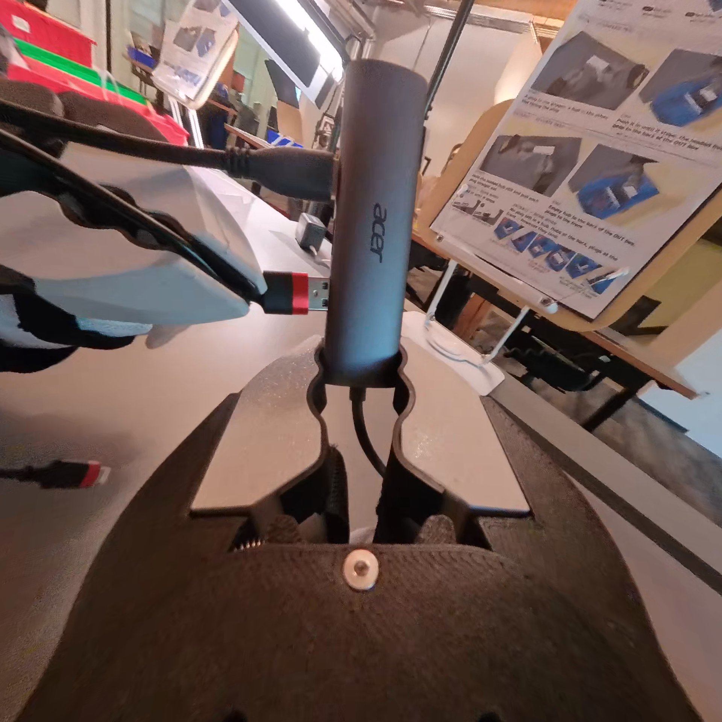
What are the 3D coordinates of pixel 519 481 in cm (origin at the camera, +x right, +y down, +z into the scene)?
(3.6, 2.7, 6.9)

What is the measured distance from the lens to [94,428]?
19.9 cm

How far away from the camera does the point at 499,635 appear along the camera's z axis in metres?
0.043

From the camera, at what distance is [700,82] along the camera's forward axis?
351 mm

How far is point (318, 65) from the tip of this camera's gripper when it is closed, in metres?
0.783

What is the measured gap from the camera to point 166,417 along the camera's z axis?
0.744 ft

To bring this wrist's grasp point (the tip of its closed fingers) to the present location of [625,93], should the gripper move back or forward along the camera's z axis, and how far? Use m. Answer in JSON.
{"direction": "forward", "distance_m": 0.241}

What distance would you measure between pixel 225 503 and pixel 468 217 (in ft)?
1.739

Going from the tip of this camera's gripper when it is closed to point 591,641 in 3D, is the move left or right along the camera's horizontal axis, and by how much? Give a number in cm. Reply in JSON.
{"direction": "right", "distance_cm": 3.3}

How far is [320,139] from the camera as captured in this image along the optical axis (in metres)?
1.151

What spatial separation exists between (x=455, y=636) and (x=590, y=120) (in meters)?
0.586

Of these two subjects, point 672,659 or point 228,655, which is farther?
point 672,659

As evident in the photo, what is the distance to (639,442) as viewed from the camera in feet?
8.764

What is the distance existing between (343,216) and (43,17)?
2.026 m

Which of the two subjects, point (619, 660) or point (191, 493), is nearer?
point (619, 660)

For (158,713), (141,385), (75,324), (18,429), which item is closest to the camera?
(158,713)

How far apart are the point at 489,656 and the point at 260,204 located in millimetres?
981

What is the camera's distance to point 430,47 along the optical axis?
4241 millimetres

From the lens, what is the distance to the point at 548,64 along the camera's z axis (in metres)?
0.431

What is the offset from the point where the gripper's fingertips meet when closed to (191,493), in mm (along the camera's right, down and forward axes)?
(-36, 37, -80)

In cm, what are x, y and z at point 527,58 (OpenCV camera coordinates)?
(208.6, -378.8, 378.8)

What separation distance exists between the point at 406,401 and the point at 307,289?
53 mm

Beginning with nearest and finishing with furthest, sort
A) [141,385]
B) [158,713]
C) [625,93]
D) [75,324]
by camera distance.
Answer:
1. [158,713]
2. [75,324]
3. [141,385]
4. [625,93]

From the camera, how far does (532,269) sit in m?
0.431

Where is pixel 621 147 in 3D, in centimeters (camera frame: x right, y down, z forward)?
(33.1, -27.2, 38.5)

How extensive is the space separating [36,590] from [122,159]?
18.6 cm

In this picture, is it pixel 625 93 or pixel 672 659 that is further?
pixel 625 93
